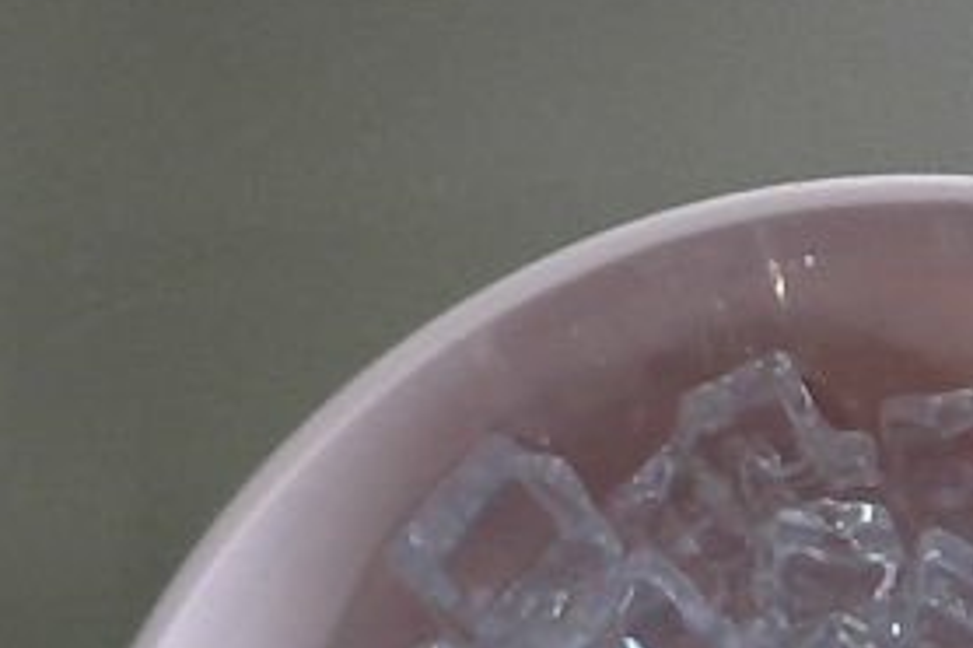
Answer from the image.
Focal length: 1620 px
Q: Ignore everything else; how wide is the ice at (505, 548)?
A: 29 mm.
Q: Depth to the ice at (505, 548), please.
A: 238 mm.
